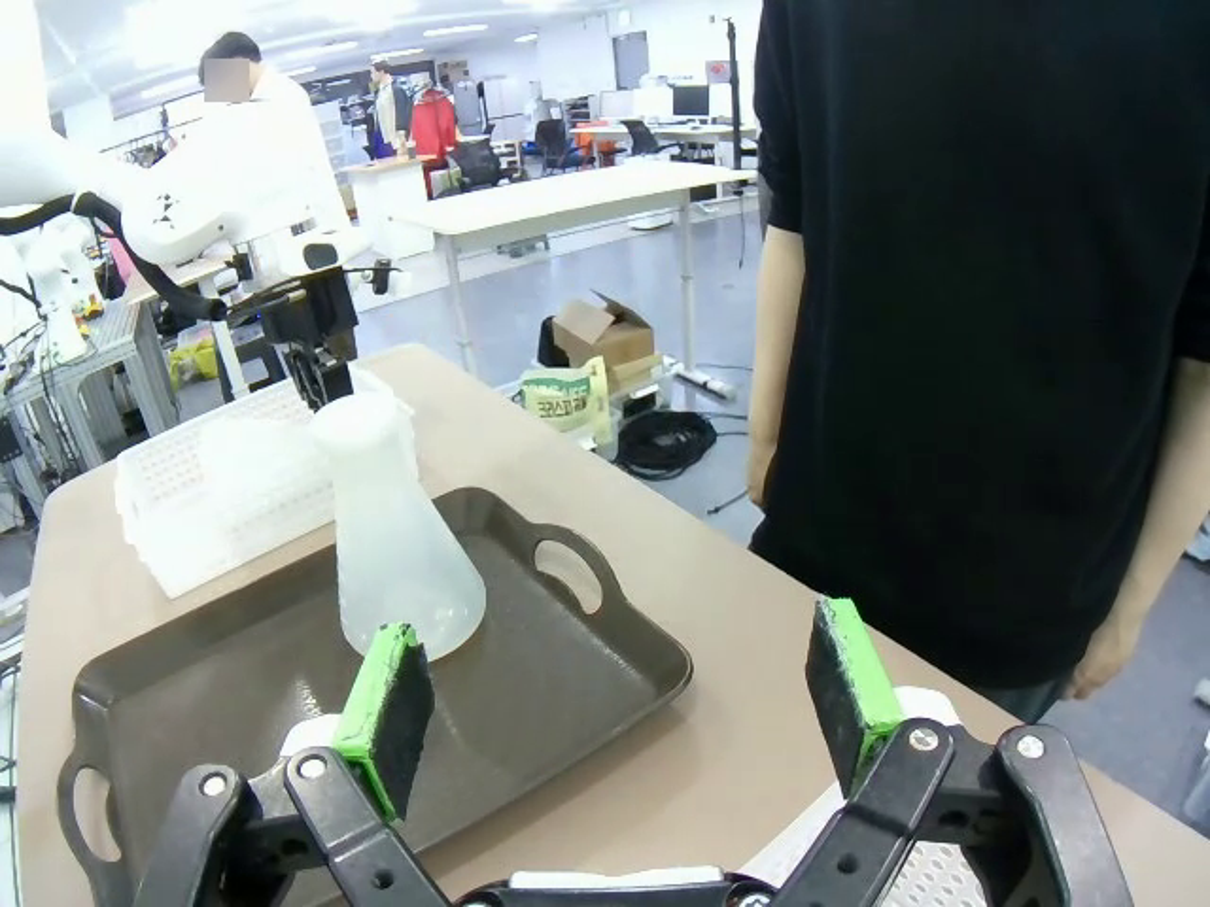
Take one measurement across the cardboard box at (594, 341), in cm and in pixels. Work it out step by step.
Actual size ≈ 27.6 cm
Edge pixels: (570, 361), (632, 311)
Size in pixels = √((632 - 570)² + (361 - 311)²) = 80 px
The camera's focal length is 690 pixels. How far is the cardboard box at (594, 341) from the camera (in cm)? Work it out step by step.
Depth = focal length · actual size / size in pixels = 690 · 27.6 / 80 = 238.1 cm
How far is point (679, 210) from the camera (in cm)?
234.2
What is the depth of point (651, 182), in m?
2.167
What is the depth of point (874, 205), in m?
0.412
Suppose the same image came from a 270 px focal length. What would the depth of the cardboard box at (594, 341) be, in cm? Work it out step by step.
Depth = focal length · actual size / size in pixels = 270 · 27.6 / 80 = 93.2 cm
